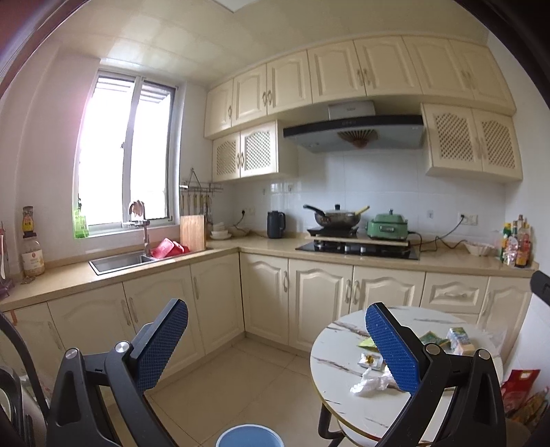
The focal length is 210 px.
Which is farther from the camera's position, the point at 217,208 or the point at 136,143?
the point at 217,208

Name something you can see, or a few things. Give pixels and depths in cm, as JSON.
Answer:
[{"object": "cream base cabinets", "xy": [206, 303], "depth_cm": 138.8}]

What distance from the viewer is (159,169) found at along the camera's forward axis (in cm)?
168.3

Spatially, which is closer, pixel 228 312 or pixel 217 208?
pixel 228 312

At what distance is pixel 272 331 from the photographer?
1589mm

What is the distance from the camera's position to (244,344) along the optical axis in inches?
61.34

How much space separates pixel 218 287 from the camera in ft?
4.874

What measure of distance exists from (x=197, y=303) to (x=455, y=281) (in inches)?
62.21

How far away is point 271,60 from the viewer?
56.61 inches

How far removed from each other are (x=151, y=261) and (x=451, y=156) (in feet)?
6.679

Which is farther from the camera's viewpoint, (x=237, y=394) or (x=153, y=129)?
(x=153, y=129)

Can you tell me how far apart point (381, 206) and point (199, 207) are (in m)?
1.612

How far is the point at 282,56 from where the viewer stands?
137.8 centimetres

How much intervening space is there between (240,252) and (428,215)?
150.7cm

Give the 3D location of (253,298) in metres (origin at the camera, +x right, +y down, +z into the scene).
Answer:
(-0.187, 0.438, 1.623)

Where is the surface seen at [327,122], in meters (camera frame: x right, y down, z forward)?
(0.324, -0.783, 1.249)

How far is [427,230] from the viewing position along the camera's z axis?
55.30 inches

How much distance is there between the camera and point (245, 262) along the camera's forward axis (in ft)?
5.252
